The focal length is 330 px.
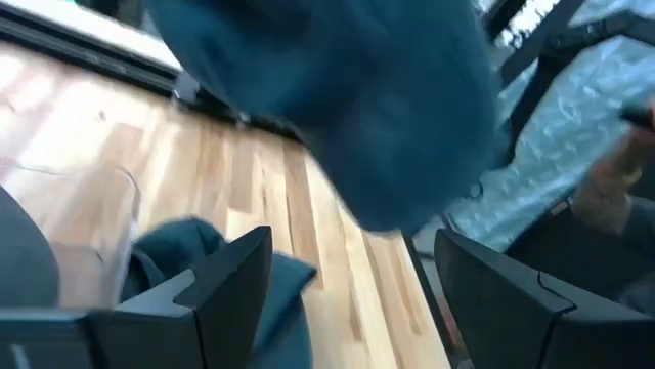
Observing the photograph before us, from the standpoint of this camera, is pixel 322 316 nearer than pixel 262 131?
Yes

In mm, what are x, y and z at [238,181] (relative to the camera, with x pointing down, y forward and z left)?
(-8, 503, 138)

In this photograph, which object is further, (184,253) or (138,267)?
(184,253)

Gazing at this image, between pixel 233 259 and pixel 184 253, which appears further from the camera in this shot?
pixel 184 253

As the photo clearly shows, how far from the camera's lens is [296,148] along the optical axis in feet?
2.124

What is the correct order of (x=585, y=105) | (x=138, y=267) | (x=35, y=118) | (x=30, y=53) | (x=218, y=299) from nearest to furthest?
(x=218, y=299) < (x=138, y=267) < (x=35, y=118) < (x=30, y=53) < (x=585, y=105)

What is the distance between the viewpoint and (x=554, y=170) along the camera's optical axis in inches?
87.70

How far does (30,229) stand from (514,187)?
273.9 cm

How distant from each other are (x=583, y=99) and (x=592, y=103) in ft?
0.188

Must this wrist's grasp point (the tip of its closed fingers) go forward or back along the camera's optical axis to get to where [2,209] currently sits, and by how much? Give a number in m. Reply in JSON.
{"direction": "forward", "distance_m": 0.139}

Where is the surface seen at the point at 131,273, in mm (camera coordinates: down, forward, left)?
(70, 267, 162)

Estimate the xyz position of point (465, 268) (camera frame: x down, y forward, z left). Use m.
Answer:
(0.021, 0.087, -0.036)

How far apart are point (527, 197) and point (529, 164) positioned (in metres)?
0.241

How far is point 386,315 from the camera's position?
0.466 m

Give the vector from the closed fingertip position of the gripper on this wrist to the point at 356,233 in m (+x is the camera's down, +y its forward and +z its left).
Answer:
(0.058, 0.451, -0.035)

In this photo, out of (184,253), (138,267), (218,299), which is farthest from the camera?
(184,253)

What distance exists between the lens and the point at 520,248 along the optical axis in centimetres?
232.9

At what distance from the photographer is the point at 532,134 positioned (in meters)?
2.401

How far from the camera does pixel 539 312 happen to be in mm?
61

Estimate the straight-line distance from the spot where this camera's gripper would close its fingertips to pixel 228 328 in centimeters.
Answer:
5.1

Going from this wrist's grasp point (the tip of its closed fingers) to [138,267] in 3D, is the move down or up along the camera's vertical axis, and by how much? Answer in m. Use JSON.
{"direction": "down", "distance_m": 0.046}

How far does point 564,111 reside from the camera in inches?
87.09

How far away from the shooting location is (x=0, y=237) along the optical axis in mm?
234

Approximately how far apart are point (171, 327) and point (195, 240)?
30.8cm

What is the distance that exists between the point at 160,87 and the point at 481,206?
8.701 feet

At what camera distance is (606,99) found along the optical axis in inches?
79.08

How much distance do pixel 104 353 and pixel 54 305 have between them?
0.326 metres
